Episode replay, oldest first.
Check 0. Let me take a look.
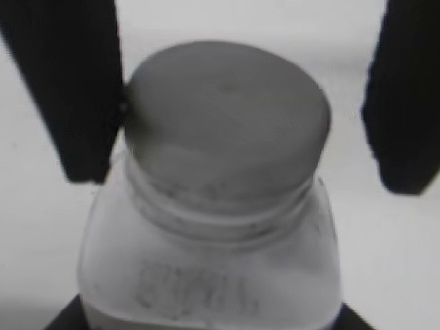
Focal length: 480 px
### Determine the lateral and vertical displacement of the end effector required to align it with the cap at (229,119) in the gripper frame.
0.4 centimetres right and 5.6 centimetres up.

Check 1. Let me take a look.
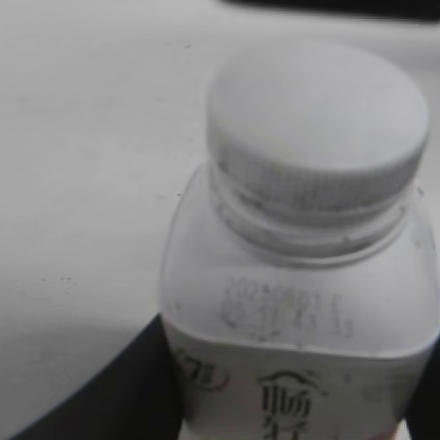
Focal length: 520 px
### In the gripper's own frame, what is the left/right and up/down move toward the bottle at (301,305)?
0.0 centimetres right and 2.7 centimetres up.

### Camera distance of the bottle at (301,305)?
8.7 centimetres.

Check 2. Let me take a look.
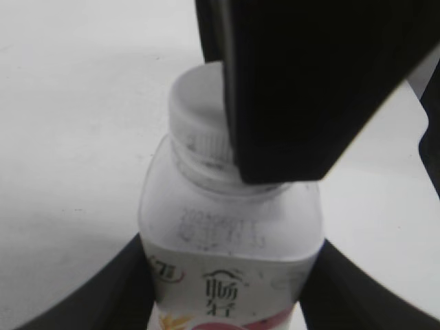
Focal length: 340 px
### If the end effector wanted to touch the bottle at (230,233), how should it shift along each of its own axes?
0.0 centimetres right, 2.6 centimetres up and 2.6 centimetres back.

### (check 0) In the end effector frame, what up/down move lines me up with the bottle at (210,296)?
2.6 centimetres up.

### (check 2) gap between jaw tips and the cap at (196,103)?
6.0 centimetres.

